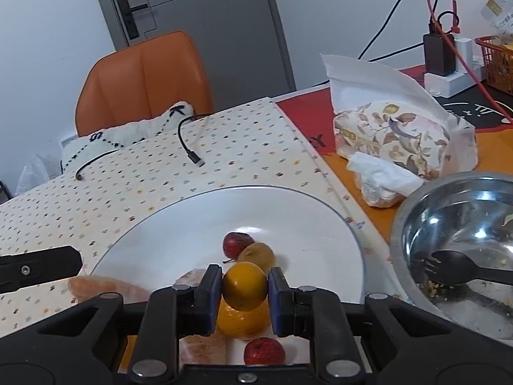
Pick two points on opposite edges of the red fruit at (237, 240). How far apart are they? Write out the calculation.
True span ≈ 2.3 cm
Opposite edges: (224, 253), (246, 233)
Span in pixels = √((246 - 224)² + (253 - 233)²) = 30 px
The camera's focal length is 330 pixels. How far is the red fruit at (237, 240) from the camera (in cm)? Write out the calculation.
Depth = focal length · true span / span in pixels = 330 · 2.3 / 30 = 25.3 cm
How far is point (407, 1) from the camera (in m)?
0.699
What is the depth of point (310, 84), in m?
1.621
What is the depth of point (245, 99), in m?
1.832
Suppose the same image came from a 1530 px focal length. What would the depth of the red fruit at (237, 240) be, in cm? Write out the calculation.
Depth = focal length · true span / span in pixels = 1530 · 2.3 / 30 = 117.3 cm
